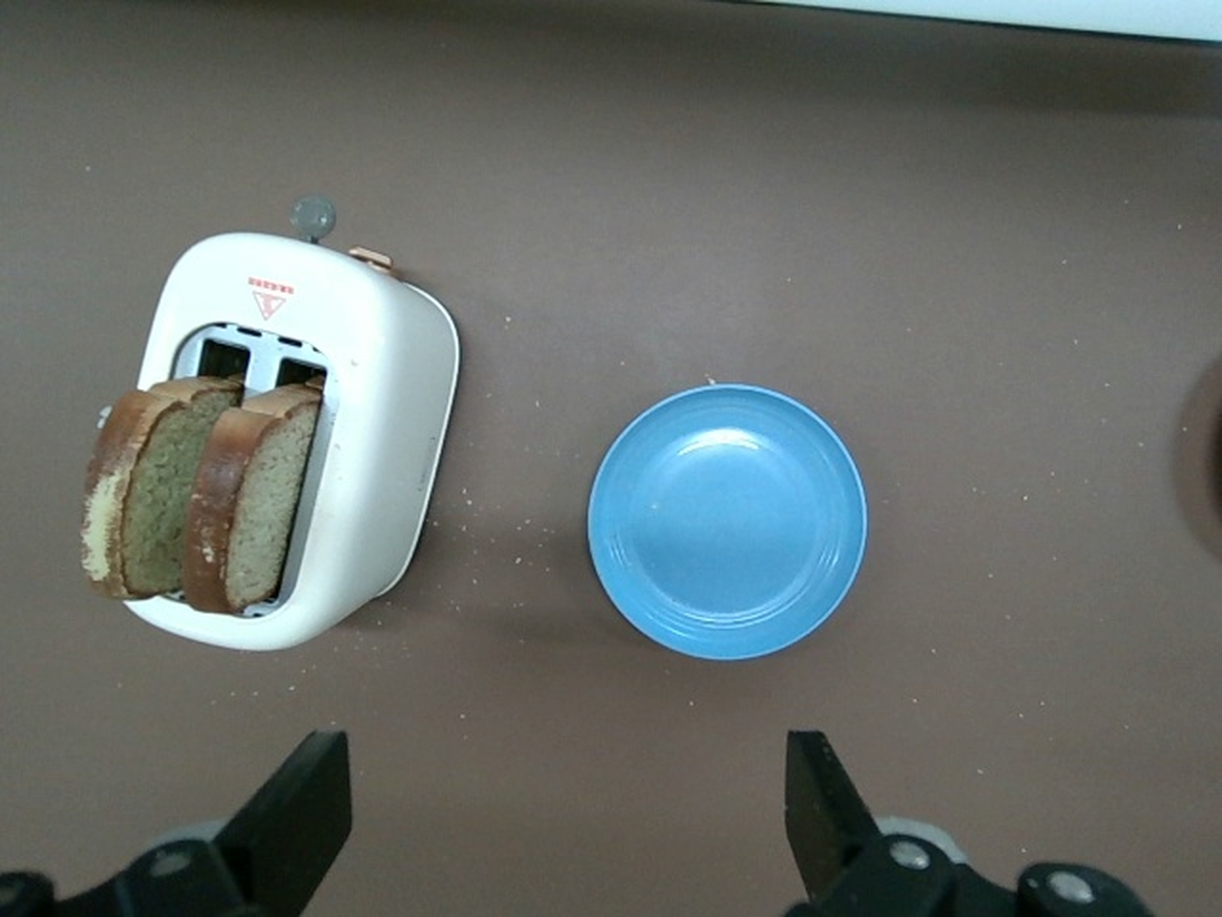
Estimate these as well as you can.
Q1. Would a 9 centimetres slot accommodate the blue plate at pixel (x=728, y=501) widthwise?
A1. no

Q2. In this picture, how far from the camera is the blue plate at pixel (x=728, y=501)? A rough figure will do. Write numbers in words.
A2. fifty-four centimetres

Q3. distance from camera to the bread slice at pixel (x=155, y=430)? A rough figure will do. Write numbers in words.
A3. thirty-three centimetres

